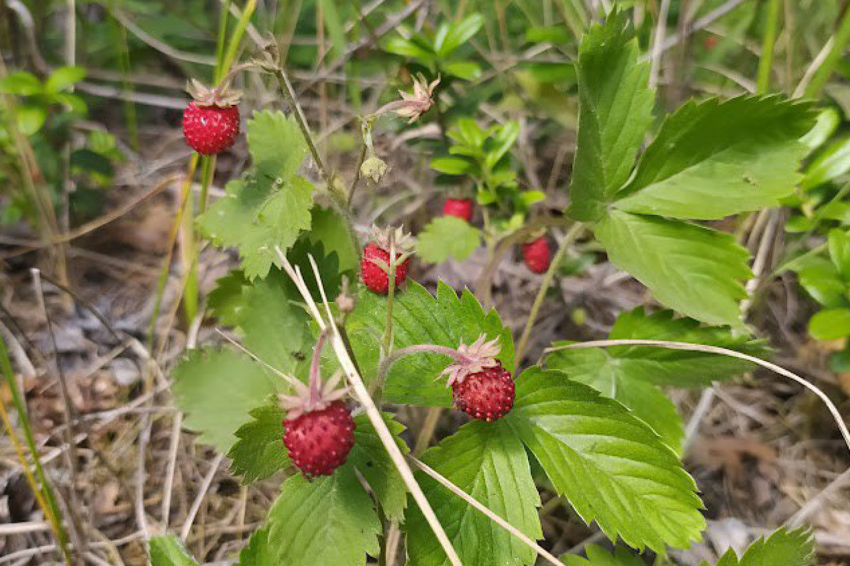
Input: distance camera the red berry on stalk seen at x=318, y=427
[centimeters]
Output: About 18 cm.
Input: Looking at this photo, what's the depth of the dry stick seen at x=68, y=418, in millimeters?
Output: About 237 mm.
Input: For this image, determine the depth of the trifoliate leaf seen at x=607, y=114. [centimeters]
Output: About 23 cm.
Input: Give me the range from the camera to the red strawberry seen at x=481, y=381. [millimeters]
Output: About 197 mm.
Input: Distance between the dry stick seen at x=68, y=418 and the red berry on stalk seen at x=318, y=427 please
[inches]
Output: About 3 in.
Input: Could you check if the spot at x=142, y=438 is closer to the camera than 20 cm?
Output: No.
